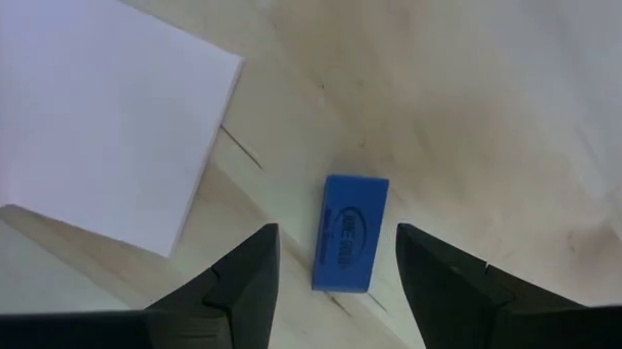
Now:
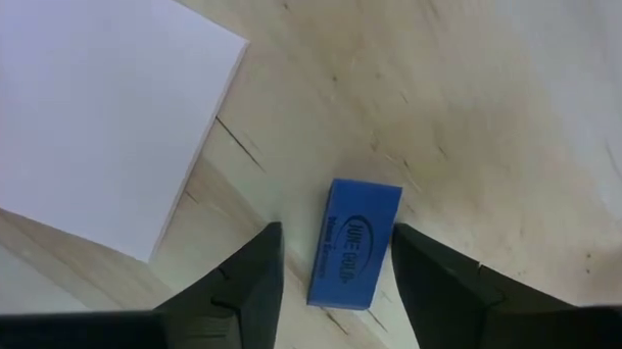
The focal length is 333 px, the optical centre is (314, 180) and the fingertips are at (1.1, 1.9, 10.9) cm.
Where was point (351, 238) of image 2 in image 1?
[346, 228]
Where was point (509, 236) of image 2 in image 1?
[493, 220]
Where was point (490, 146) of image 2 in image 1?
[467, 140]
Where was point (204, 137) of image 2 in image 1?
[211, 144]
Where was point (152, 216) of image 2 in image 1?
[171, 216]
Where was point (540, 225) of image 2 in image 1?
[522, 209]
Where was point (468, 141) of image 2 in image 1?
[446, 136]
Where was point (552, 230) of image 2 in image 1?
[533, 213]
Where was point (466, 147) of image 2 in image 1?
[445, 141]
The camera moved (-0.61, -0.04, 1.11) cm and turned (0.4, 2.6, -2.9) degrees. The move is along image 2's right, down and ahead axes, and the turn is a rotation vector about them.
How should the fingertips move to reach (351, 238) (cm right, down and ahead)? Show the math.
Match in image 1: (346, 228)
Lens distortion: small
With the camera's turn undone = (346, 228) rotated by (-0.4, -2.6, 2.9) degrees = (328, 231)
Parallax in x = 328 - 351 = -23 px
Pixels from centre = 328 - 314 = 14 px
Depth = (focal length * move right - pixels from centre * move ahead) / parallax = (333 * (-0.61) - 14 * 1.11) / (-23) = (-203.13 - 15.54) / (-23) = -218.67 / (-23) = 9.5 cm
Right of the camera = (x - centre x) * depth / focal length = (351 - 314) * 9.5 / 333 = 1.1 cm
Down from the camera = (y - centre y) * depth / focal length = (238 - 180) * 9.5 / 333 = 1.7 cm
Offset = (right, down, depth) - fingertips = (1.1, 1.7, 9.5) - (1.1, 1.9, 10.9) = (0.0, -0.2, -1.4) cm
Would closing now pinch that exact spot? yes
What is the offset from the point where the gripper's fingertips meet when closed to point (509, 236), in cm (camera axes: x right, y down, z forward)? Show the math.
Match in image 1: (493, 220)
Lens distortion: small
With the camera's turn undone = (493, 220) rotated by (-0.4, -2.6, 2.9) degrees = (472, 230)
Parallax in x = 472 - 509 = -37 px
Pixels from centre = 472 - 314 = 158 px
Depth = (focal length * move right - pixels from centre * move ahead) / parallax = (333 * (-0.61) - 158 * 1.11) / (-37) = (-203.13 - 175.38) / (-37) = -378.51 / (-37) = 10.2 cm
Right of the camera = (x - centre x) * depth / focal length = (509 - 314) * 10.2 / 333 = 6.0 cm
Down from the camera = (y - centre y) * depth / focal length = (236 - 180) * 10.2 / 333 = 1.7 cm
Offset = (right, down, depth) - fingertips = (6.0, 1.7, 10.2) - (1.1, 1.9, 10.9) = (4.9, -0.2, -0.7) cm
Would closing now pinch that exact spot? maybe
